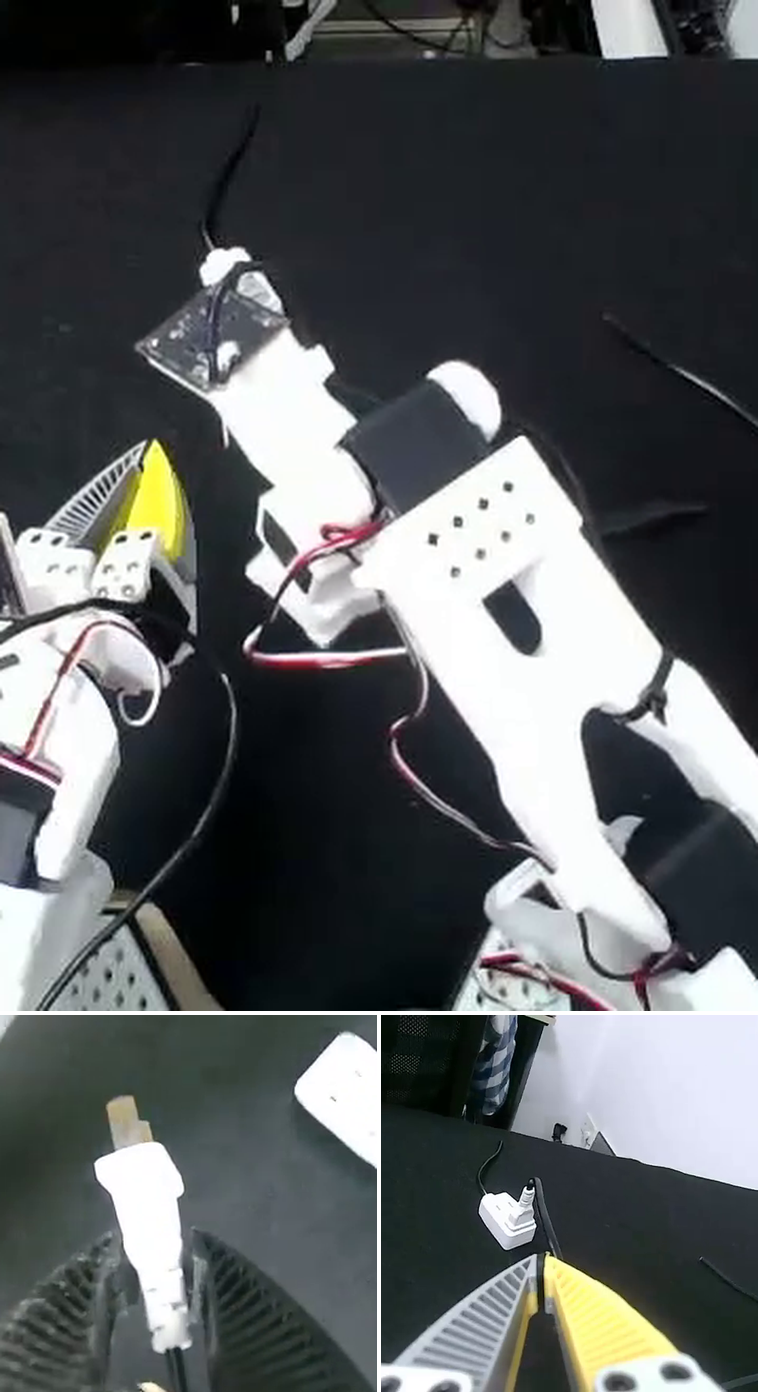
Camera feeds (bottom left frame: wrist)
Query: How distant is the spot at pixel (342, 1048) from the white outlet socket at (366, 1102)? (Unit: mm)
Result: 22
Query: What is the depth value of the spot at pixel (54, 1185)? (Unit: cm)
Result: 23.2
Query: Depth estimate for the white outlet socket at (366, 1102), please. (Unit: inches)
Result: 7.8
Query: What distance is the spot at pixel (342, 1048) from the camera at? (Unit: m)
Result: 0.197
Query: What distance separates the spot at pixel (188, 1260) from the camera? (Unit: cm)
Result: 12.9
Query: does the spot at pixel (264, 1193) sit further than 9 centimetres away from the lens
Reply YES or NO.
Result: YES
